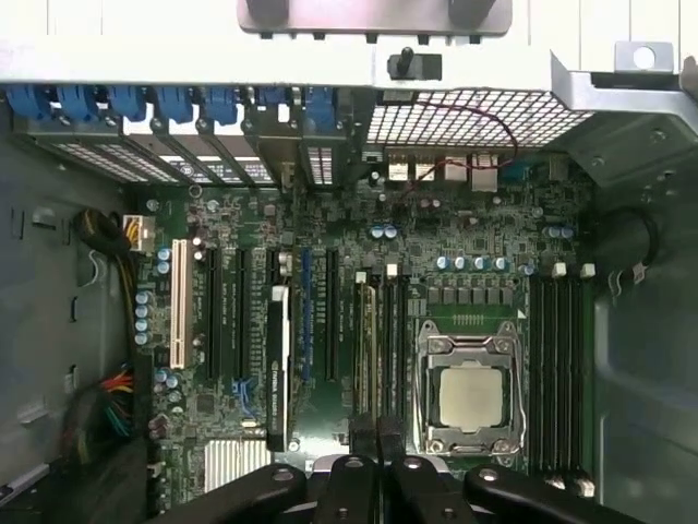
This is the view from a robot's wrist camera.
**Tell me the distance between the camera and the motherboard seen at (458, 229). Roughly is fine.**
about 31 cm

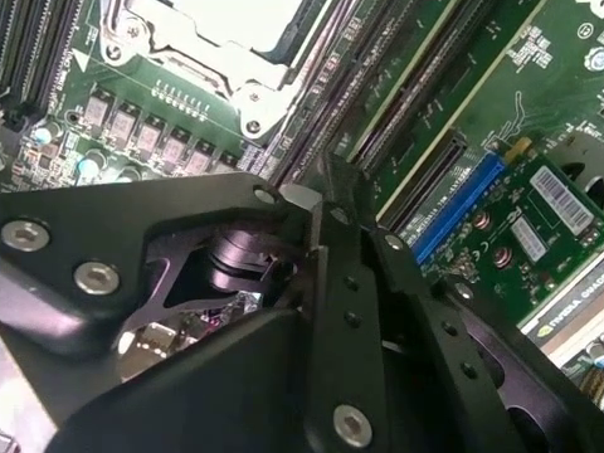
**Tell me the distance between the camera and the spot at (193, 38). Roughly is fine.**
about 17 cm

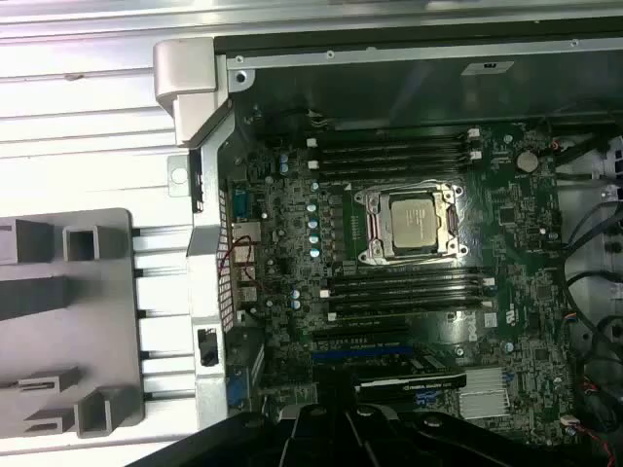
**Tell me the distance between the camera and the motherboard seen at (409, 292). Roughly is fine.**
about 36 cm

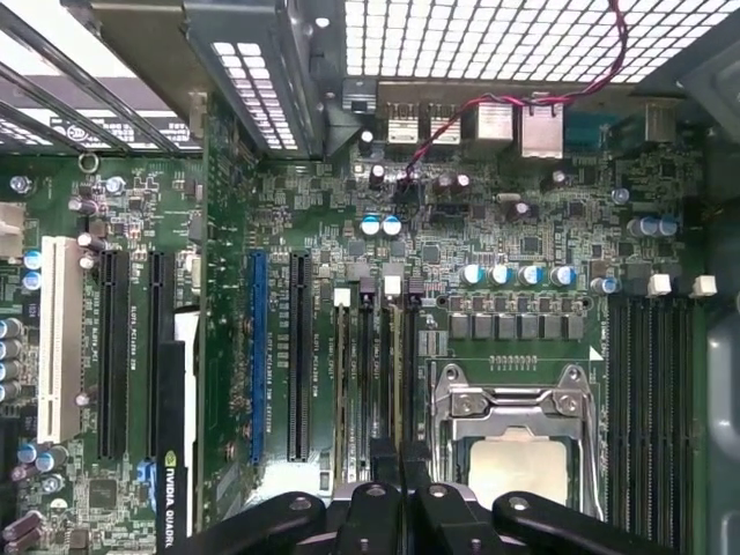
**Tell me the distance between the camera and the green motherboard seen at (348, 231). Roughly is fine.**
about 21 cm

